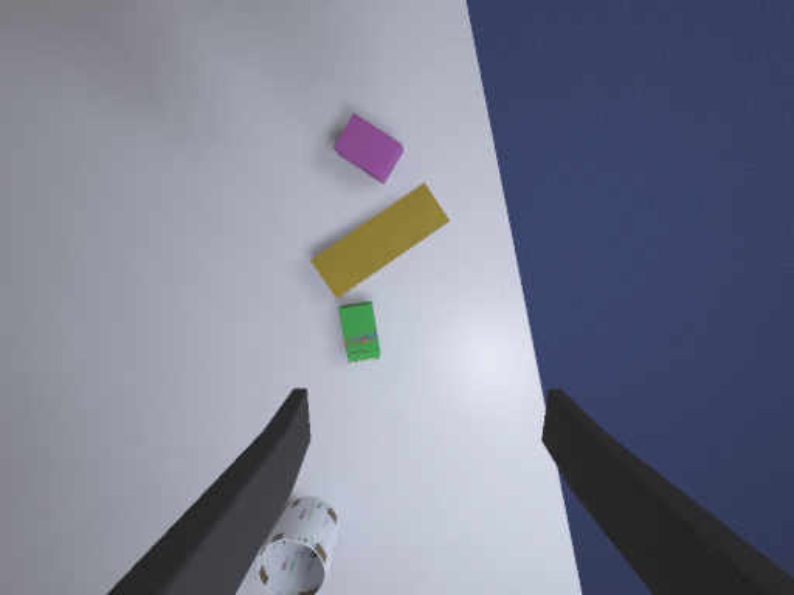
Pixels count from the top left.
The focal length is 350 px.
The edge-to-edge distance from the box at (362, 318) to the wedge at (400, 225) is 10 mm.
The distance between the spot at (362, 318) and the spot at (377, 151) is 159 mm.
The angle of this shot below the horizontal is 82°.
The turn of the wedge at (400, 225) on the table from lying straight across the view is 34°.
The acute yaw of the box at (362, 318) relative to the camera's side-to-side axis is 81°.
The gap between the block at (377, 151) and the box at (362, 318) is 119 mm.
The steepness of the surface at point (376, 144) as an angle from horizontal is 0°.
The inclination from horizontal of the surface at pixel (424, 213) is 9°.
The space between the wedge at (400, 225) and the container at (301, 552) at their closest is 234 mm.
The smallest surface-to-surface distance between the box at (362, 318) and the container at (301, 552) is 170 mm.
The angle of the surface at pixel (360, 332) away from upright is 90°.
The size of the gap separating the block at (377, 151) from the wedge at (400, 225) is 21 mm.
